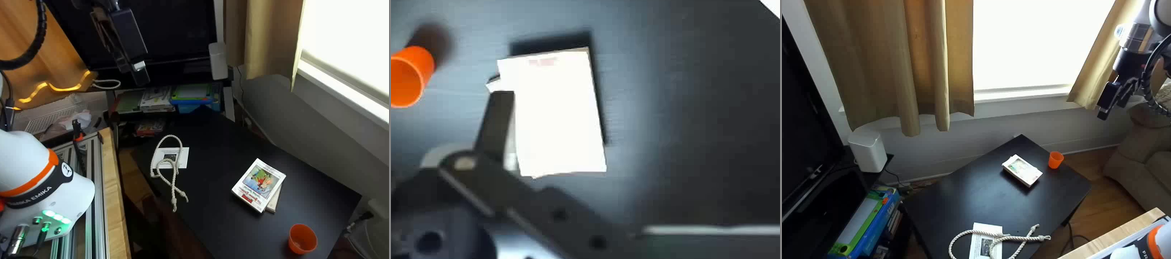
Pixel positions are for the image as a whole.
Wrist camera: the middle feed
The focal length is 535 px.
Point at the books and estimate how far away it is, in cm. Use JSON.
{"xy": [557, 116], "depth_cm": 82.8}
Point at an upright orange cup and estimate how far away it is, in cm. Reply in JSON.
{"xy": [401, 78], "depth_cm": 81.9}
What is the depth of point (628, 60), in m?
0.800
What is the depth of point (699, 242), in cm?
9.5
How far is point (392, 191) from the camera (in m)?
0.106
